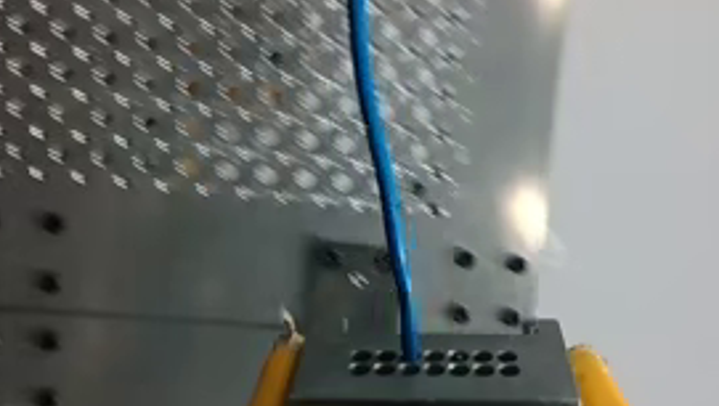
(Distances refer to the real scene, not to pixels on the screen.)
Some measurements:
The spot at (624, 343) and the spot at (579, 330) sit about 0.03 m from each other.
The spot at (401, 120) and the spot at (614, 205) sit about 0.13 m from each other.
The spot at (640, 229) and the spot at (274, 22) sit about 0.23 m from each other.
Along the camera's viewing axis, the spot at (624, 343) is 0.45 m out.
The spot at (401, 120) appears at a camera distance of 0.43 m.
